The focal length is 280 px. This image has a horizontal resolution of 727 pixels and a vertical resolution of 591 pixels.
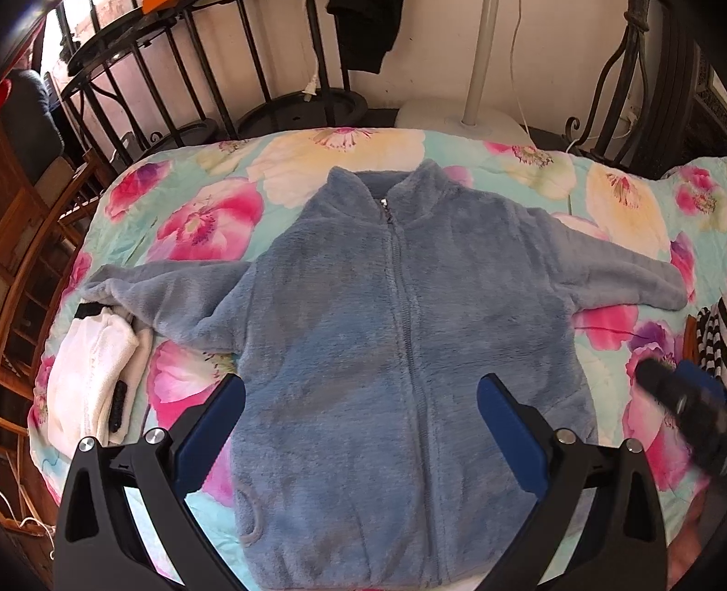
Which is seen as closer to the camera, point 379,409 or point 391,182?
point 379,409

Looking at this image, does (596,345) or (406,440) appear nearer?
(406,440)

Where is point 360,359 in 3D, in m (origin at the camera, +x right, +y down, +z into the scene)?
(-0.003, 0.055, 0.243)

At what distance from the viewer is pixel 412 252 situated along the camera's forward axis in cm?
29.8

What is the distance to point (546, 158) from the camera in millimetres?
350

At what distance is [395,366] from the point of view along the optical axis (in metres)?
0.244

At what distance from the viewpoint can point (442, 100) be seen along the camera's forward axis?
2.119 feet

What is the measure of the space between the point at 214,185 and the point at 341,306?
30.8 cm

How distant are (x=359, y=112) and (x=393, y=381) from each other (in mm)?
604

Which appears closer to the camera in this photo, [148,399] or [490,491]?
[490,491]

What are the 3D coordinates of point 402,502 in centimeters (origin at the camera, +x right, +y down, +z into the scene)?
(3.2, 16.5, 18.1)

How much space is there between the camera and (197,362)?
0.256 metres

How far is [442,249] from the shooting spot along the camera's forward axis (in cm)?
30.0

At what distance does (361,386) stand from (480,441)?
11.6 centimetres

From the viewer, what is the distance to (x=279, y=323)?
25.0 centimetres

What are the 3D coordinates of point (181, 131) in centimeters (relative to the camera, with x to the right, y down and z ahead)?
(-63.1, -57.4, 71.1)

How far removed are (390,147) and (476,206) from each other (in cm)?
16.0

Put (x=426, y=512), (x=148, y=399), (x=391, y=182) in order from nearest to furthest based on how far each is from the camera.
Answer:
(x=426, y=512) → (x=148, y=399) → (x=391, y=182)

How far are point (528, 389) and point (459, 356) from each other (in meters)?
0.078

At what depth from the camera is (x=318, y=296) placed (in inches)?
10.50

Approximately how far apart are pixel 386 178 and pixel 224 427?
1.092 feet

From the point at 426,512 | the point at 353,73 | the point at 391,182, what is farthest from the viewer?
the point at 353,73

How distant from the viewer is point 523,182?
34.7 cm
